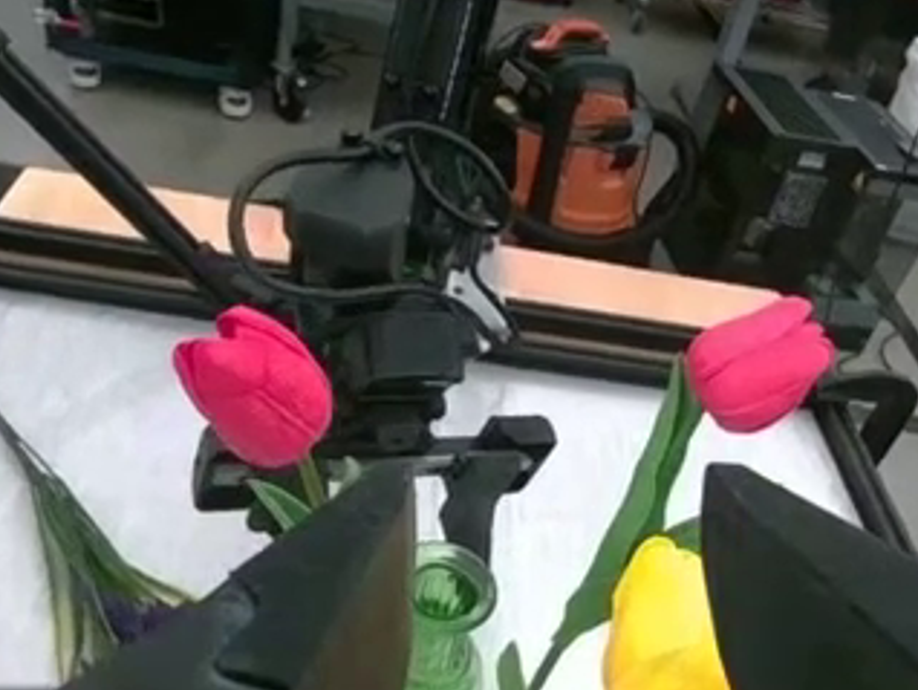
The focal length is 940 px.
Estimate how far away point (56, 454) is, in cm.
60.0
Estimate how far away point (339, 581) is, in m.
0.07
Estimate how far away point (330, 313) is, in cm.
46.5
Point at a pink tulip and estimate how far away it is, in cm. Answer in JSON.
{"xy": [255, 379], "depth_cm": 24.6}
